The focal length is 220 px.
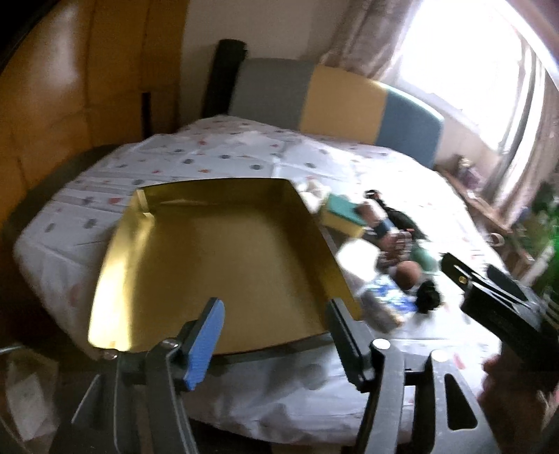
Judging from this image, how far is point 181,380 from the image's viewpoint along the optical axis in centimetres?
5.8

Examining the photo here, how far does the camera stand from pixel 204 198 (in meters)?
0.36

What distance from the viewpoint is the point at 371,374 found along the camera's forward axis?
0.200 ft

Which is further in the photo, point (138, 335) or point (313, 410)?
point (138, 335)

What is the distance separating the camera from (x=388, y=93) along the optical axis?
2.462ft

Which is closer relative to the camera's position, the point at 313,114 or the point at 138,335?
the point at 138,335

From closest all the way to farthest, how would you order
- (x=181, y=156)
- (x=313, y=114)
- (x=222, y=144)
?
1. (x=181, y=156)
2. (x=222, y=144)
3. (x=313, y=114)

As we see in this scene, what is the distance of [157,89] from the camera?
2.904 ft

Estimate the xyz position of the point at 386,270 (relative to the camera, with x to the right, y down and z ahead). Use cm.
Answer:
(19.1, 4.5, 33.1)

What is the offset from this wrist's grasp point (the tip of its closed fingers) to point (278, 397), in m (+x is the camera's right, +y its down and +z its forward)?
(0.005, 0.122, 0.048)

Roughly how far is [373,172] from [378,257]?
1.453 ft

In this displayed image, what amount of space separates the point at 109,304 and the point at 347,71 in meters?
1.32

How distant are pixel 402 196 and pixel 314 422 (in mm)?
625

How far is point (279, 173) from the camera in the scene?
1.606 ft

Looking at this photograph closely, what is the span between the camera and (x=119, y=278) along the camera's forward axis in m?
0.22

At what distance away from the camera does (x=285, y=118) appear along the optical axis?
3.002ft

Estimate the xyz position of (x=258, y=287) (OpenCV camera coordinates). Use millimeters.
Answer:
(-20, 56, 271)

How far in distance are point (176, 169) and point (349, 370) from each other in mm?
516

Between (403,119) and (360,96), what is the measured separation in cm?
24.8

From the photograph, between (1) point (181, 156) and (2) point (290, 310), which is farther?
(1) point (181, 156)

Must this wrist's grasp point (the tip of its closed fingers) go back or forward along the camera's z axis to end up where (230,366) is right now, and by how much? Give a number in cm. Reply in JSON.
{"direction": "forward", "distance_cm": 6.4}

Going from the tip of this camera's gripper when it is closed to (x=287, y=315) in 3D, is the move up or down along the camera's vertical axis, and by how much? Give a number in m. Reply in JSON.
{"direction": "down", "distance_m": 0.051}

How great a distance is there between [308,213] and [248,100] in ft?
2.96

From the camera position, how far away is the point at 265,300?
0.26 meters

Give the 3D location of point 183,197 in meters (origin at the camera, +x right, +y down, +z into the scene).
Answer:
(-0.158, -0.082, 0.347)

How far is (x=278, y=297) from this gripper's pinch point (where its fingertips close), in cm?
13.8

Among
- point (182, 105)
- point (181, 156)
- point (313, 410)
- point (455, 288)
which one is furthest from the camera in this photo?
point (182, 105)
